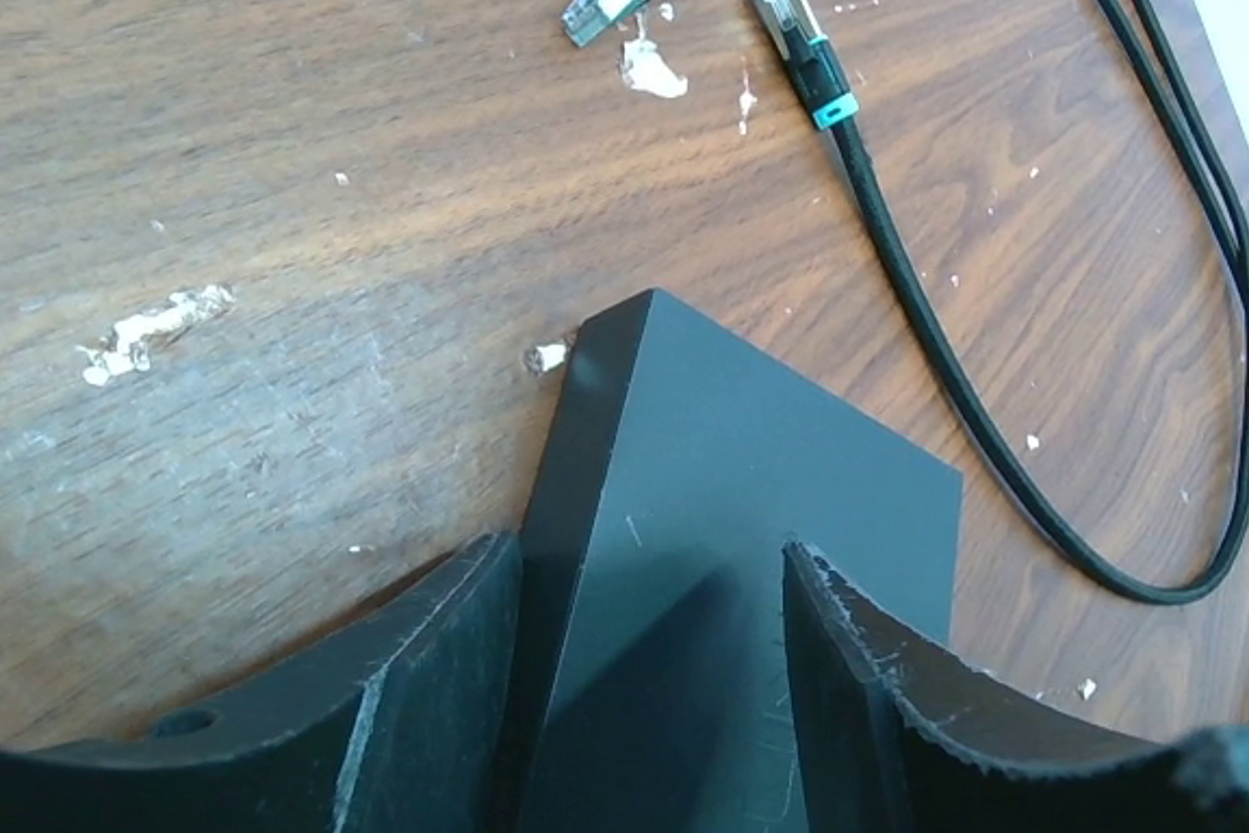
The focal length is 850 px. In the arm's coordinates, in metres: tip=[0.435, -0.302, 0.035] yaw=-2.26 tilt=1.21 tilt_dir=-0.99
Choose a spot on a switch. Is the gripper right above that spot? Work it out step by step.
Switch: at (740, 521)
Where the gripper would land: (652, 558)
Gap right in the image ~ 0.014 m
Gap up in the image ~ 0.006 m
Image right, in the arm's axes = (cos(yaw), sin(yaw)) = (cos(-2.26), sin(-2.26)) = (-0.636, -0.772)
Image up, in the arm's axes = (-sin(yaw), cos(yaw)) = (0.772, -0.636)
Move = gap right * image right + gap up * image up = 0.014 * (-0.636, -0.772) + 0.006 * (0.772, -0.636) = (-0.004, -0.015) m
Target = tip + move = (0.435, -0.302) + (-0.004, -0.015) = (0.431, -0.317) m
Distance to move = sqrt((-0.004)**2 + (-0.015)**2) = 0.016 m
Lined up (within 0.02 m)? 0.016 < 0.02, so yes
